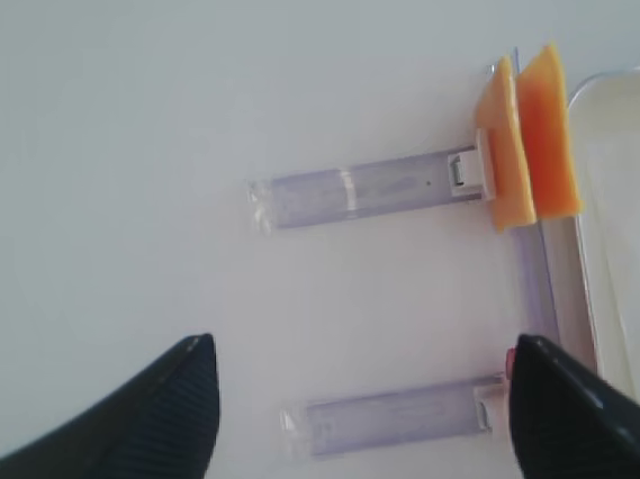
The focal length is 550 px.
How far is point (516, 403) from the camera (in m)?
0.115
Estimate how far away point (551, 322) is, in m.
0.359
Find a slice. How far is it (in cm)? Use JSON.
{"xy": [541, 82], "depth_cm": 27.8}
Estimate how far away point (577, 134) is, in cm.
35.9
